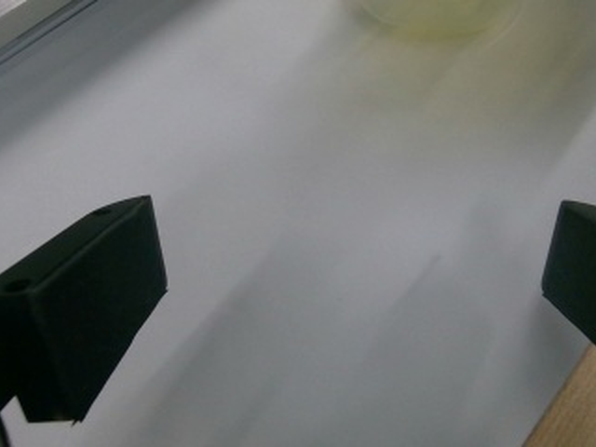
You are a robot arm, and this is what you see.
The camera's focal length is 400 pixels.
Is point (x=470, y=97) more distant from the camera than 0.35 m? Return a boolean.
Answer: False
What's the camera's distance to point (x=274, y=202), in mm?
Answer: ~132 mm.
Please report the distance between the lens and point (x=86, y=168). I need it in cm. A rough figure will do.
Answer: ~15 cm.
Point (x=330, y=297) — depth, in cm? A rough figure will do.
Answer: ~12 cm.
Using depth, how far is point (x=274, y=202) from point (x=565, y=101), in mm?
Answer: ~107 mm.
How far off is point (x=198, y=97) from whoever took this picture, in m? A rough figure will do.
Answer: ~0.16 m.
